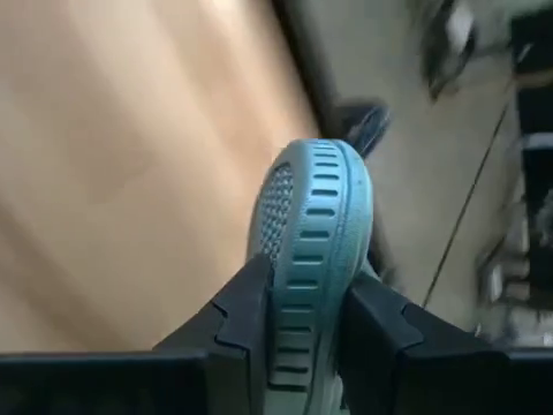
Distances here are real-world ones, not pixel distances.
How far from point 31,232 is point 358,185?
14.9cm

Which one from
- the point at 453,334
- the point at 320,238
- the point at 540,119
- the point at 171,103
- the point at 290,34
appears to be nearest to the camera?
the point at 453,334

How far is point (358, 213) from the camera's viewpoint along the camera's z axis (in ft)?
0.284

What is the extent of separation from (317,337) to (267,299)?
15mm

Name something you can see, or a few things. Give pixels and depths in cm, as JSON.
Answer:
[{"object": "green slide", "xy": [309, 231], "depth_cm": 8.5}]

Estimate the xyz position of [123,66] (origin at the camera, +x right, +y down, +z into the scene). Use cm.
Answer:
(-7.9, -7.3, 19.4)

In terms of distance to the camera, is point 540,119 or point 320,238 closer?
point 320,238

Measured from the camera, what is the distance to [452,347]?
6.1cm

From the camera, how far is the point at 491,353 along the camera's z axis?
0.041m

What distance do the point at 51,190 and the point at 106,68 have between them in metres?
0.067

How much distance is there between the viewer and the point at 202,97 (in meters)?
0.231

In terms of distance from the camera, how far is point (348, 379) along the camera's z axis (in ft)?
0.278

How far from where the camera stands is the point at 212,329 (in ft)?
0.209

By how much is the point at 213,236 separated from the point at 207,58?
0.112m

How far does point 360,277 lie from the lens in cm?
8.9

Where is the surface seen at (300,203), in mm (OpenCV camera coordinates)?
(5, -1, 88)

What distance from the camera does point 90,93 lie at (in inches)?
7.15

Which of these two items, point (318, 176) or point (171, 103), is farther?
point (171, 103)
